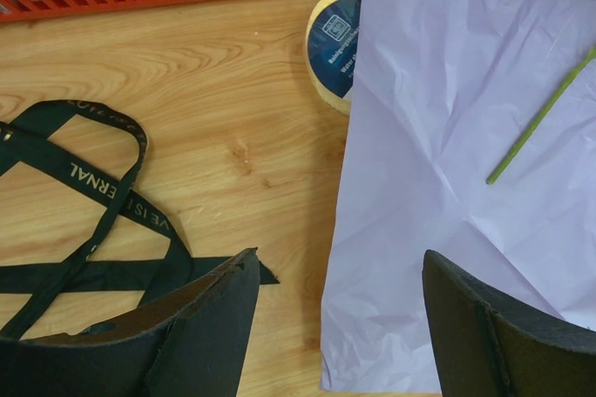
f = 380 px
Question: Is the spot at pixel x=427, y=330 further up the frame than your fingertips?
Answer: no

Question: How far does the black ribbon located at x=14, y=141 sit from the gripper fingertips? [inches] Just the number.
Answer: 12.1

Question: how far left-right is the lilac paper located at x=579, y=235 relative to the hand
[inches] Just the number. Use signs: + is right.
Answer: 8.8

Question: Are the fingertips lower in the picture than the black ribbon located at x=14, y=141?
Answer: yes

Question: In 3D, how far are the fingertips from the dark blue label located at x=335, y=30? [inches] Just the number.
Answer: 9.0

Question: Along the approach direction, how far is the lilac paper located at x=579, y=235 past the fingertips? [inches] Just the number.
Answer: 4.9

